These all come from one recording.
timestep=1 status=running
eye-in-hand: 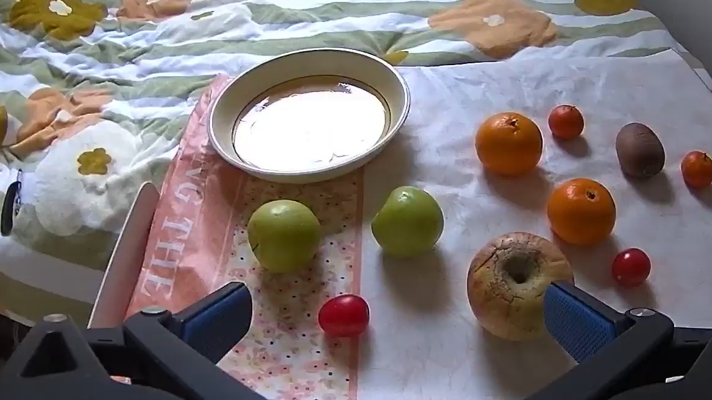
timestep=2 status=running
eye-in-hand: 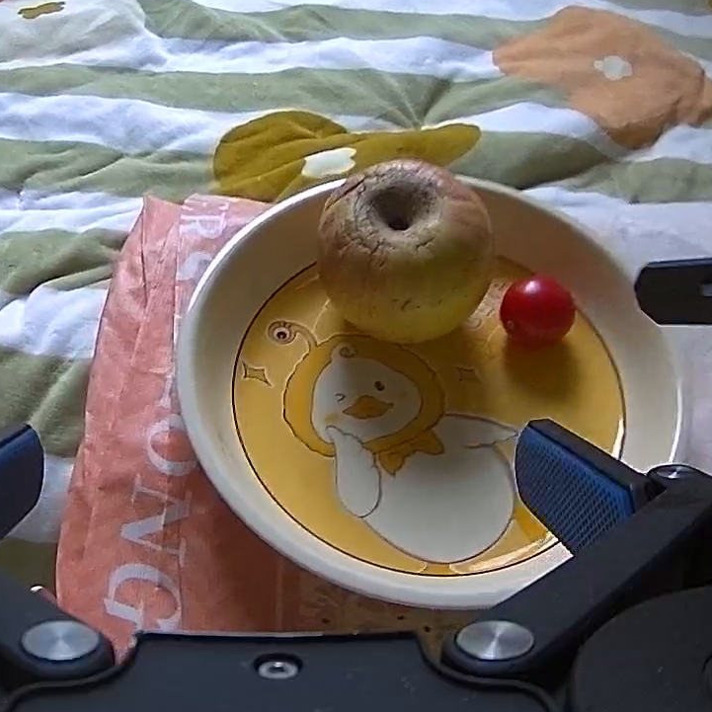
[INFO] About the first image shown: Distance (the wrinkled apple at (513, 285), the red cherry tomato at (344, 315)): 114 millimeters
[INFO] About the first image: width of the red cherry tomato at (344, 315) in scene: 36 millimeters
